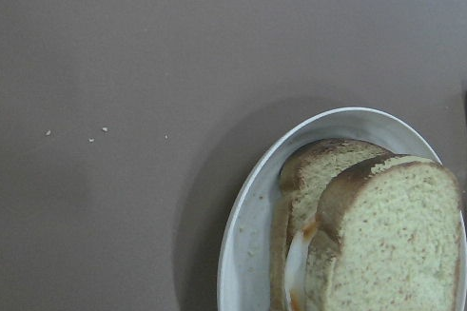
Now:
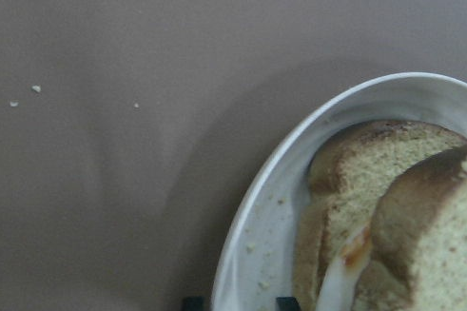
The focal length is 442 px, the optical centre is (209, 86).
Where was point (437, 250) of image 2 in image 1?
[355, 221]
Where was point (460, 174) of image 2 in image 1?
[369, 175]
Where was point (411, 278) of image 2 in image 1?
[339, 238]
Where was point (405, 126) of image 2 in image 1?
[343, 143]
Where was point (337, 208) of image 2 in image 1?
[298, 200]
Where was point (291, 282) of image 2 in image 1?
[269, 251]
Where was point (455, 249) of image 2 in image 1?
[367, 221]
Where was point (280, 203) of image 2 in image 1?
[260, 198]
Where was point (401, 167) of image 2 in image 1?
[341, 171]
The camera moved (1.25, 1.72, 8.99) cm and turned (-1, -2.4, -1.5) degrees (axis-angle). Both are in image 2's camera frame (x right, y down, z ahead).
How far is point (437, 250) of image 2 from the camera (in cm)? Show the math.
Match in image 1: (355, 221)
Lens distortion: small
Without the rotation = (355, 221) rotated by (1, 2.4, 1.5) degrees = (371, 219)
Shift in x = 371 - 437 = -66 px
Pixels from centre = 371 - 209 = 162 px
Depth = (focal length · move right - pixels from centre · move ahead) / shift = (442 · 1.25 - 162 · 8.99) / (-66) = (552.5 - 1456.38) / (-66) = -903.88 / (-66) = 13.7 cm
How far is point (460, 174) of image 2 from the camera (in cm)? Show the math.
Match in image 1: (369, 175)
Lens distortion: small
Without the rotation = (369, 175) rotated by (1, 2.4, 1.5) degrees = (387, 173)
Shift in x = 387 - 460 = -73 px
Pixels from centre = 387 - 209 = 178 px
Depth = (focal length · move right - pixels from centre · move ahead) / shift = (442 · 1.25 - 178 · 8.99) / (-73) = (552.5 - 1600.22) / (-73) = -1047.72 / (-73) = 14.4 cm
